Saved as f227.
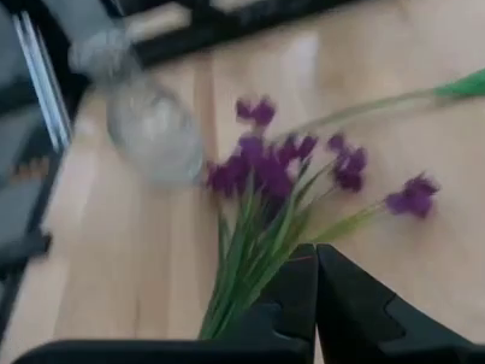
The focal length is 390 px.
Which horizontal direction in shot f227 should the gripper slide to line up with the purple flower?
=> Right.
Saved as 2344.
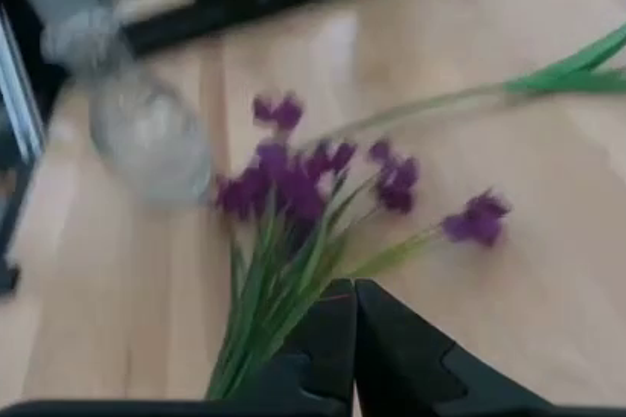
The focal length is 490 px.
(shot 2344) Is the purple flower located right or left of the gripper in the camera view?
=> Right.
